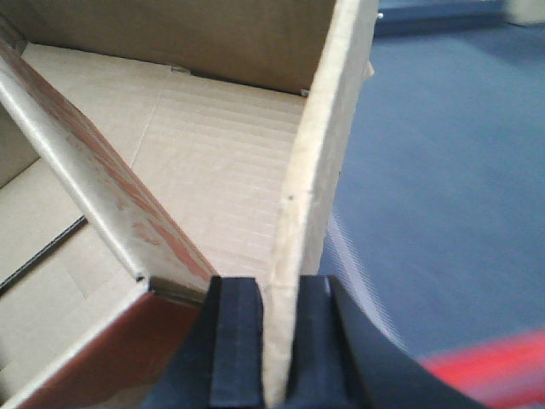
How far does point column 170, row 222 lie from the point of view of this shot?
(A) 25 centimetres (B) 15 centimetres
A

How far does point column 414, row 272 lie from the point of view of this shot?
(A) 96 centimetres (B) 55 centimetres
B

How far does point column 58, row 327 lie from the point of view of this shot?
(A) 74 centimetres (B) 47 centimetres (C) 29 centimetres (D) 19 centimetres
C

